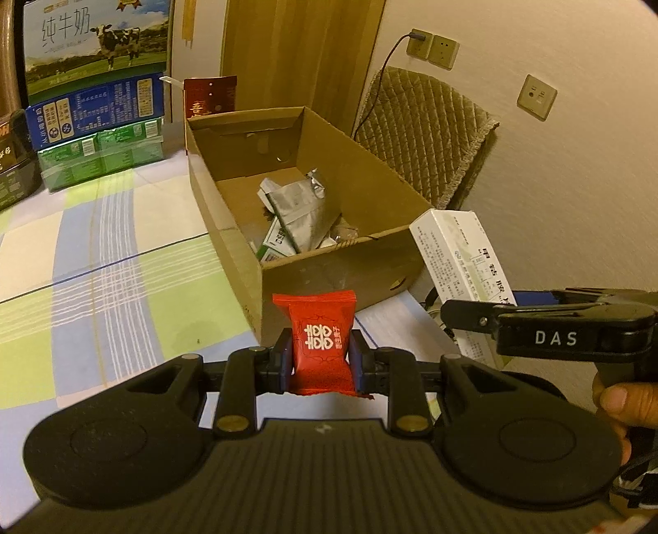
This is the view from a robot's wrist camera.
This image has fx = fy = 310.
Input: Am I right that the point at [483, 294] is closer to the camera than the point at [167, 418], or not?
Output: no
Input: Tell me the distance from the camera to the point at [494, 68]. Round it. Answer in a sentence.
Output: The image puts the point at [494, 68] at a depth of 56 cm.
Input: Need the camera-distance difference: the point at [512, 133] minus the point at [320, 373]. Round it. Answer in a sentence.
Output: The point at [512, 133] sits deeper in the scene than the point at [320, 373], by 47 cm.
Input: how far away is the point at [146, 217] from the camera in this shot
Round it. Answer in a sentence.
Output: Seen from the camera, the point at [146, 217] lies at a depth of 43 cm.
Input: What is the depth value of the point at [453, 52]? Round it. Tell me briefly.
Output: The camera depth at the point at [453, 52] is 63 cm.
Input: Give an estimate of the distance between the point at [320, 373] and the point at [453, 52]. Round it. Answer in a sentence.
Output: The real-world distance between the point at [320, 373] and the point at [453, 52] is approximately 87 cm.
